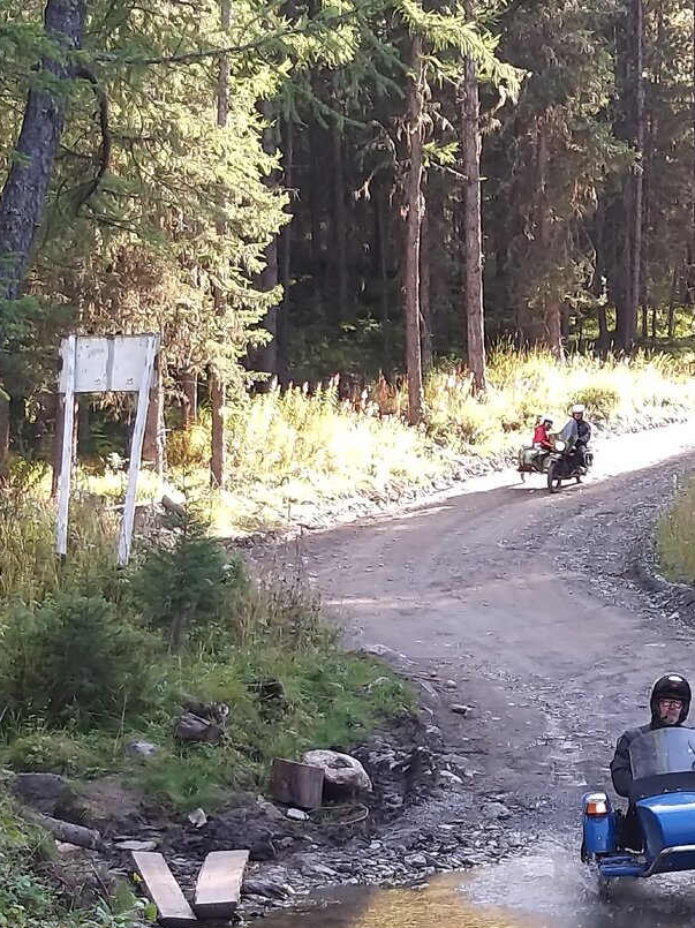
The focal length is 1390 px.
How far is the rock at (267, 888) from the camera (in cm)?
878.1
